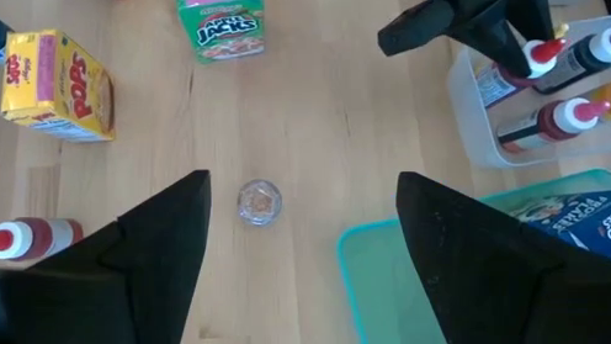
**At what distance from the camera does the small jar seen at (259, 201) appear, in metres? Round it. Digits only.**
0.35

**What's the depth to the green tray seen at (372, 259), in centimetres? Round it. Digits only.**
39

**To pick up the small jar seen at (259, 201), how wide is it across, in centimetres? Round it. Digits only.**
4

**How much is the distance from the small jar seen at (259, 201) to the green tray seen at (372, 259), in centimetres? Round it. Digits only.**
13

